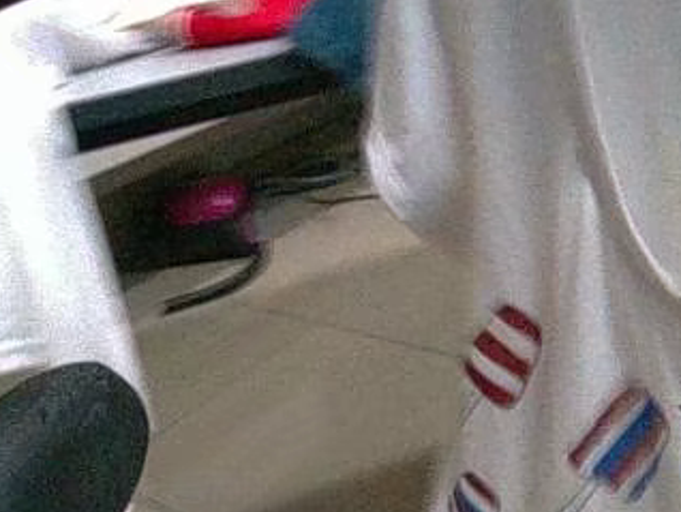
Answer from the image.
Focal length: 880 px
**Question:** Where in the image do you see any shirt, and how far from the camera (in mm)?
**Answer:** (658, 382), 355 mm

